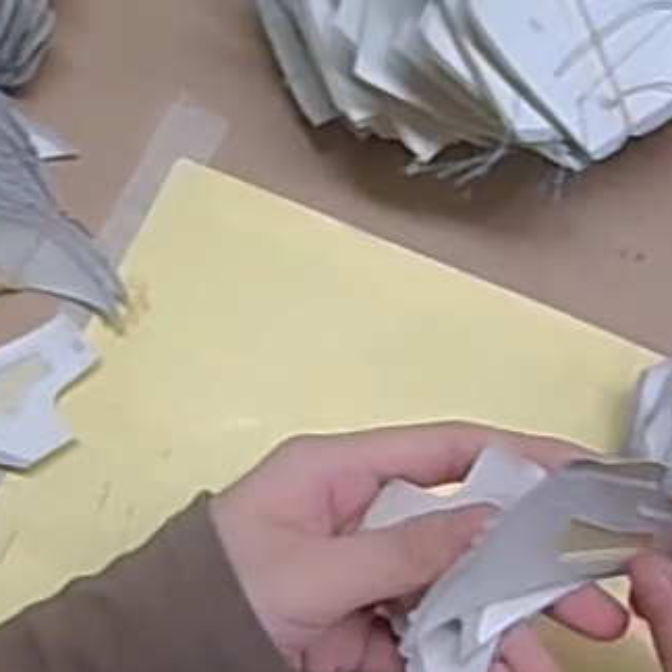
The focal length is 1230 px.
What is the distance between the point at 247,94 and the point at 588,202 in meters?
0.13

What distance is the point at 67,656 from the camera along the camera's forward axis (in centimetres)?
31.0

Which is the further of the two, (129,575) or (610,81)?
(610,81)

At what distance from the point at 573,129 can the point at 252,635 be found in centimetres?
18.8

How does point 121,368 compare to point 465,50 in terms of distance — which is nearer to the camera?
point 465,50

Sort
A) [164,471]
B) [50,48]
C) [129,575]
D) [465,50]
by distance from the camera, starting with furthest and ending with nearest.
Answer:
1. [50,48]
2. [164,471]
3. [465,50]
4. [129,575]

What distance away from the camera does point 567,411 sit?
429 millimetres

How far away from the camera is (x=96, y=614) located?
316 mm

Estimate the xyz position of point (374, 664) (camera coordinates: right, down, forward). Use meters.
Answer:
(0.011, 0.092, 0.343)

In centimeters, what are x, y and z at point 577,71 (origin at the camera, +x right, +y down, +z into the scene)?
(7.4, -8.1, 39.3)

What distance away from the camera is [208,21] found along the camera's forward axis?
47.5 cm

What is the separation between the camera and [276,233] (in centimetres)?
44.6

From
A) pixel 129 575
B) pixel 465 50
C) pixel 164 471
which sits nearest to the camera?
pixel 129 575

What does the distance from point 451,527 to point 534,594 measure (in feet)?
0.10

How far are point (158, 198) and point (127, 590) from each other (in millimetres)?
177

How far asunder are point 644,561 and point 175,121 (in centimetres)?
24.4

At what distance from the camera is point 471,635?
321mm

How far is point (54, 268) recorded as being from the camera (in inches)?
16.70

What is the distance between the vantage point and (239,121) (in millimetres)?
462

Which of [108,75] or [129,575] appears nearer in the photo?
[129,575]

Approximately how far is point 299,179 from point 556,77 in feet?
0.35

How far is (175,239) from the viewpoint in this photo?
0.44 meters

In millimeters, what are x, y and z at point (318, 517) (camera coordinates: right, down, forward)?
(-5, 48, 322)
